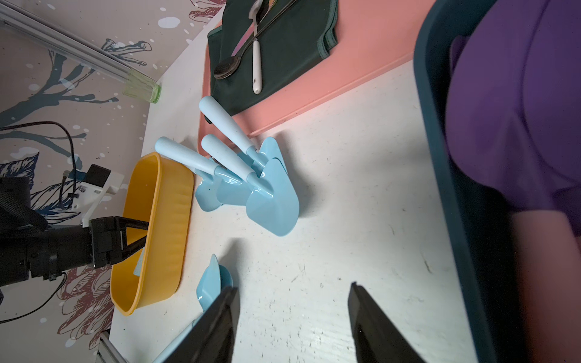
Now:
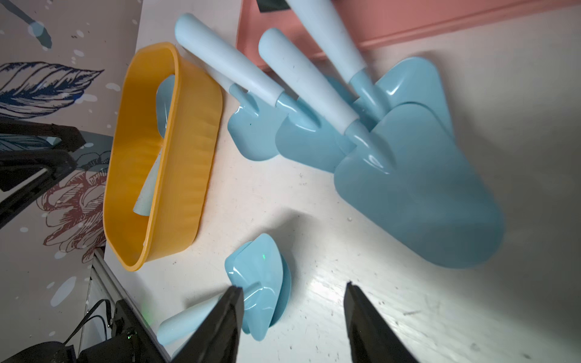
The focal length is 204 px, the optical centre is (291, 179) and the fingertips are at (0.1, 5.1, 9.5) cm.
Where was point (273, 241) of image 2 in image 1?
[216, 259]
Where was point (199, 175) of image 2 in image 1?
[178, 232]
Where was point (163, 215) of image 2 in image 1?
[151, 263]
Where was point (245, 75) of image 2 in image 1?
[195, 161]
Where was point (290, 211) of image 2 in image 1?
[233, 240]
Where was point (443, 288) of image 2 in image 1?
[304, 256]
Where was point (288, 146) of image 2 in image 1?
[224, 196]
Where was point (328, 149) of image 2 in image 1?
[245, 192]
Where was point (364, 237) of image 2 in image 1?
[269, 240]
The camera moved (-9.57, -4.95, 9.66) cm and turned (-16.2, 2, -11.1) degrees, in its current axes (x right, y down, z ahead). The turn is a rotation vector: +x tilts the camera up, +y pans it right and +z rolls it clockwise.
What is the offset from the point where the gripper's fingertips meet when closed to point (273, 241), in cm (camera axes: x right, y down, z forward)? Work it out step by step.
Same point in image 1: (216, 259)
Lens distortion: small
Corrected for the turn = (216, 259) rotated by (16.2, -2, 11.1) degrees = (204, 183)
Disparity in x = 204 - 273 = -69 px
Pixels from centre = 204 - 291 = -87 px
Depth = (focal length × move right - pixels from centre × move ahead) / disparity = (204 × (-9.57) - (-87) × 9.66) / (-69) = (-1952.28 - (-840.42)) / (-69) = -1111.86 / (-69) = 16.1 cm
Right of the camera ≈ -1.4 cm
Down from the camera ≈ 4.6 cm
From the fingertips = (right, down, depth) - fingertips = (-1.4, 4.6, 16.1) - (0.1, 5.1, 9.5) = (-1.5, -0.5, 6.6) cm
Would the fingertips close on that exact spot? no
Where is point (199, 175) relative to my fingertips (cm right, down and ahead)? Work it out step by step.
Same point in image 1: (178, 232)
Lens distortion: small
Corrected for the turn = (178, 232) rotated by (16.2, -2, 11.1) degrees = (168, 151)
Disparity in x = 168 - 199 = -31 px
Pixels from centre = 168 - 291 = -123 px
Depth = (focal length × move right - pixels from centre × move ahead) / disparity = (204 × (-9.57) - (-123) × 9.66) / (-31) = (-1952.28 - (-1188.18)) / (-31) = -764.1 / (-31) = 24.6 cm
Right of the camera = (x - centre x) × depth / focal length = (199 - 291) × 24.6 / 204 = -11.1 cm
Down from the camera = (y - centre y) × depth / focal length = (175 - 179) × 24.6 / 204 = -0.5 cm
From the fingertips = (right, down, depth) - fingertips = (-11.1, -0.5, 24.6) - (0.1, 5.1, 9.5) = (-11.2, -5.6, 15.1) cm
Would the fingertips close on that exact spot? no
